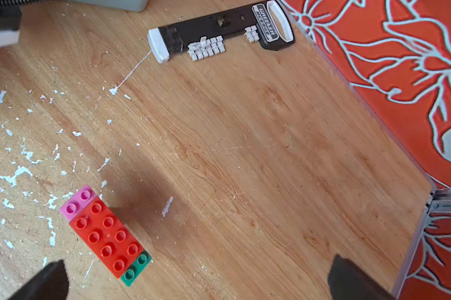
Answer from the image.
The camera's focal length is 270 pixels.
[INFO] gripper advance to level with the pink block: 14 centimeters
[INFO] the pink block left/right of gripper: left
